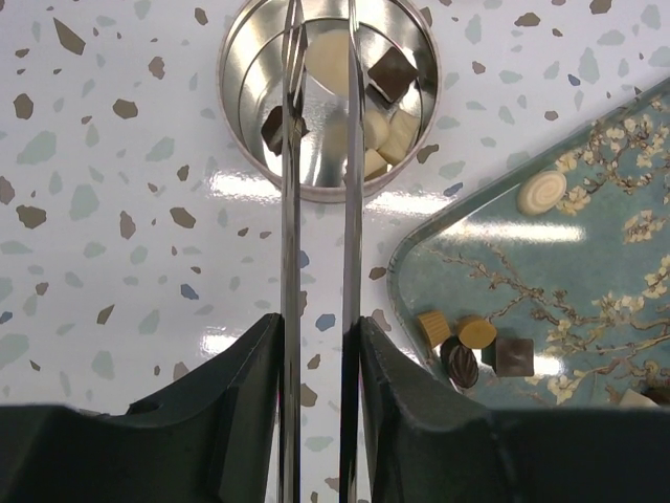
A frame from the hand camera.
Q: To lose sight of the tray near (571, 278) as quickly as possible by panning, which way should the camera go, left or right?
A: left
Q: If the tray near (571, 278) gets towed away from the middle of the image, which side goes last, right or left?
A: left
